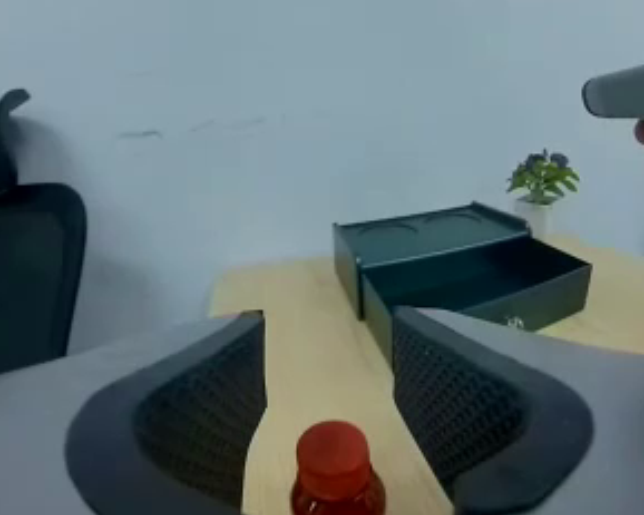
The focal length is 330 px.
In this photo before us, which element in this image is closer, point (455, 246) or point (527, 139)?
point (455, 246)

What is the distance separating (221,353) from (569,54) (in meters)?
0.93

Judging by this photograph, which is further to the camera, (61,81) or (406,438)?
(61,81)

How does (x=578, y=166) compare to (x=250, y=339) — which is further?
(x=578, y=166)

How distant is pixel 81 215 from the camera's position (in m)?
0.36

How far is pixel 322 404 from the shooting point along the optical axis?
0.30 metres

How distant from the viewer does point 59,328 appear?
1.114ft

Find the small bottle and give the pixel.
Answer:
(337, 498)

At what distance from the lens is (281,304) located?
0.46 metres

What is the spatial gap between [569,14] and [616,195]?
52.2cm

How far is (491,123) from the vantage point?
0.60 m

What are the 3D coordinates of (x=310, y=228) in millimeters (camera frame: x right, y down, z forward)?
(-19, -49, 589)

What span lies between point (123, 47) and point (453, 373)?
592 millimetres

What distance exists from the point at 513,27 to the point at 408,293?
60.3cm

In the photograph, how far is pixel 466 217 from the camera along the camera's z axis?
1.622 feet

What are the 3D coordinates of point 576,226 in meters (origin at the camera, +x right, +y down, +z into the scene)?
(0.650, -0.040, 0.757)

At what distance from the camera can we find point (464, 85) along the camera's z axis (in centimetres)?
55.7

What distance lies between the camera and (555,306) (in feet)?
1.07
